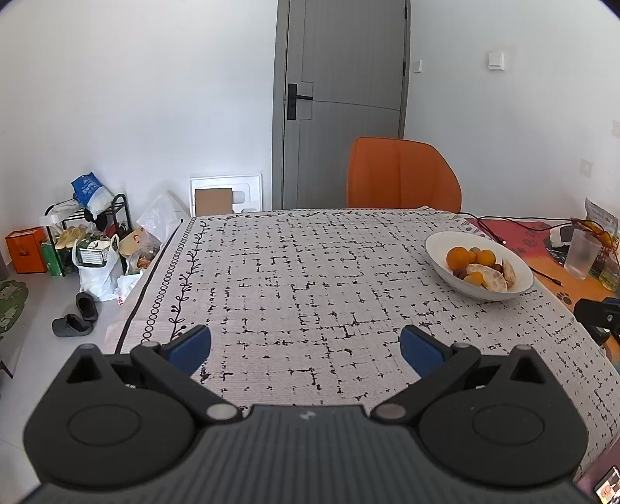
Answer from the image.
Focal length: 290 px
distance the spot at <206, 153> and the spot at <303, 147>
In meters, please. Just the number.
0.6
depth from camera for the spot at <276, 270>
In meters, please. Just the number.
0.4
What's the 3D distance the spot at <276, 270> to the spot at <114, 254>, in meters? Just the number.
1.4
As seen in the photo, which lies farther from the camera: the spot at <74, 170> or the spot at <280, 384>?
spot at <74, 170>
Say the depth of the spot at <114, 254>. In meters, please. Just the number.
1.4
